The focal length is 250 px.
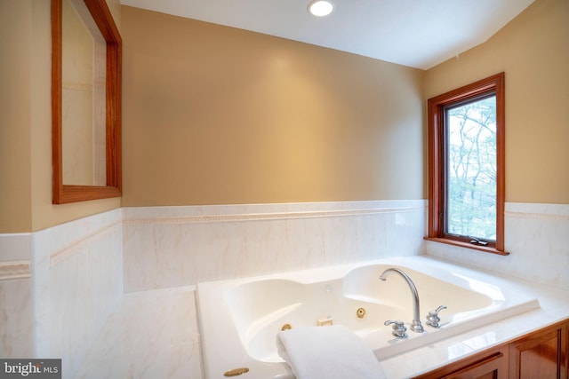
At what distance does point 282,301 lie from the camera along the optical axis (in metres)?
1.81

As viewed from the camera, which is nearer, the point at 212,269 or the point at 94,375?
the point at 94,375

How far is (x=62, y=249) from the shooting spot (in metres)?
0.88

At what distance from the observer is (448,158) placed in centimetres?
238

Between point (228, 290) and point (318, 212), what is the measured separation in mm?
887

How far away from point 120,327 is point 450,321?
1608mm

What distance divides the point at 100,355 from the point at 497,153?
269cm

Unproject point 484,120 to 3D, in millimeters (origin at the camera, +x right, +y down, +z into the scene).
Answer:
(1627, -565, 2066)

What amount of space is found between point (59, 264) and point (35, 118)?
47 cm

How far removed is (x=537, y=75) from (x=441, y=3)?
0.81 metres

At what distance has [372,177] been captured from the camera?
2.24 meters

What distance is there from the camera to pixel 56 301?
0.82m

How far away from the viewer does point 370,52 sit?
7.16 feet

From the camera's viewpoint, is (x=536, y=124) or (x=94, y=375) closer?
(x=94, y=375)

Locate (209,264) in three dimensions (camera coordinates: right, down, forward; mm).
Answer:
(-522, 525, 1762)

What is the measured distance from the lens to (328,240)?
2.08 meters

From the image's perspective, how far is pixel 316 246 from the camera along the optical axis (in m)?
2.04

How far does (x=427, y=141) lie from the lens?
244 cm

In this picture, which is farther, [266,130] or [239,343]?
[266,130]

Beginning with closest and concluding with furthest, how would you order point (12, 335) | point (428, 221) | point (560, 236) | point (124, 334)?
point (12, 335)
point (124, 334)
point (560, 236)
point (428, 221)

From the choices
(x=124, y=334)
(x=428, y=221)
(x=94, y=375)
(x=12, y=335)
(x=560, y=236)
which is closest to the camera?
(x=12, y=335)

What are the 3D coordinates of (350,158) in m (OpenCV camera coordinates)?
(0.56, -0.26, 2.16)

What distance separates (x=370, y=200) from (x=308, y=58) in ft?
4.25
